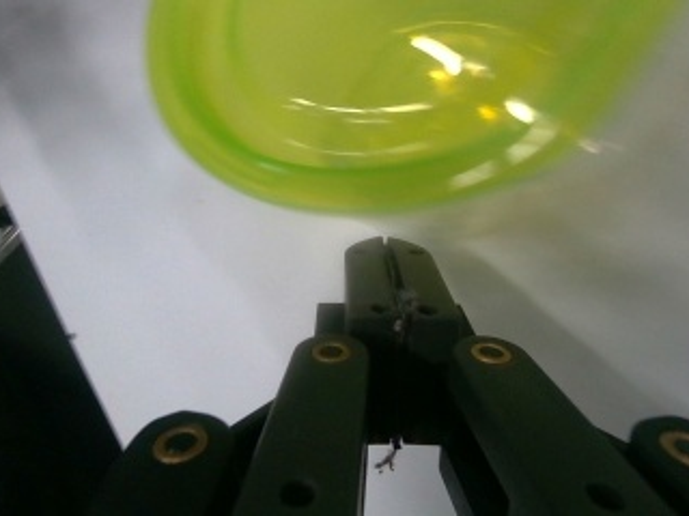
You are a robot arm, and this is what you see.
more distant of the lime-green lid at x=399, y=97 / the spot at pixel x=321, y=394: the lime-green lid at x=399, y=97
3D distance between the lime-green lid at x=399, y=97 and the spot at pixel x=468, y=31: 29 mm
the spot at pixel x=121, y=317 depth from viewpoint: 163 mm
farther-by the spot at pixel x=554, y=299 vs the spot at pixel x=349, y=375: 48 mm
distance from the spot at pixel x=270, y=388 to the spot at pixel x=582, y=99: 118 mm
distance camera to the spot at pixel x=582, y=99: 128 mm
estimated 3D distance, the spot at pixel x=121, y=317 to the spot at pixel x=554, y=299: 139 mm
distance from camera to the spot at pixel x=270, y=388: 134 mm
